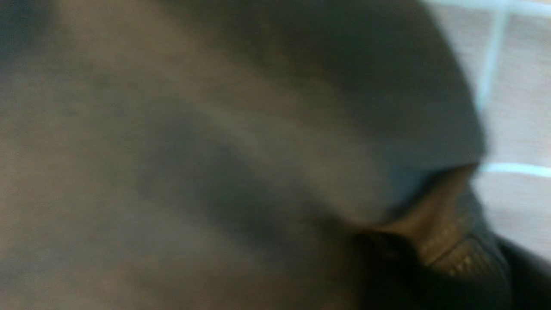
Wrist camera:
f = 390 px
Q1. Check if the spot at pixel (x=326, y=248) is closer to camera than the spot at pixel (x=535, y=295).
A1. No

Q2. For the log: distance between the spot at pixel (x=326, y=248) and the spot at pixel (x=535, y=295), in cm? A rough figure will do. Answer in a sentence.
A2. The direct distance between the spot at pixel (x=326, y=248) and the spot at pixel (x=535, y=295) works out to 5 cm.

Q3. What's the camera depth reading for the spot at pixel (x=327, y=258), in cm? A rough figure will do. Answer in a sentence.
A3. The distance from the camera to the spot at pixel (x=327, y=258) is 12 cm.

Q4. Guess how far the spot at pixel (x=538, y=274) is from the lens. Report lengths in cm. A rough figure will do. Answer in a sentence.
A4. The spot at pixel (x=538, y=274) appears at a camera distance of 9 cm.

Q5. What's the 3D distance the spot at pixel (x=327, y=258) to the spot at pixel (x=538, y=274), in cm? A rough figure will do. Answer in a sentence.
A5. The straight-line distance between the spot at pixel (x=327, y=258) and the spot at pixel (x=538, y=274) is 6 cm.

